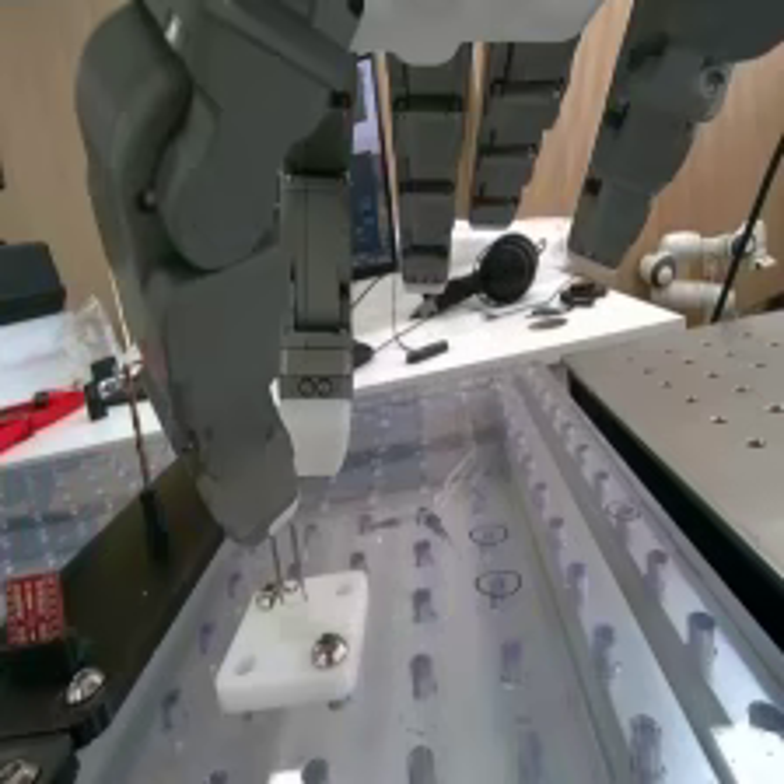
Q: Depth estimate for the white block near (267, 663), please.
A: 5.2 inches
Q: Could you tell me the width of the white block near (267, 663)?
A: 1.5 inches
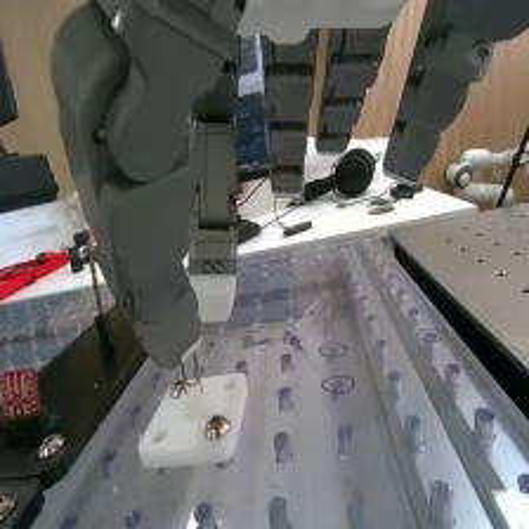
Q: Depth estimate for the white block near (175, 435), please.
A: 5.1 inches
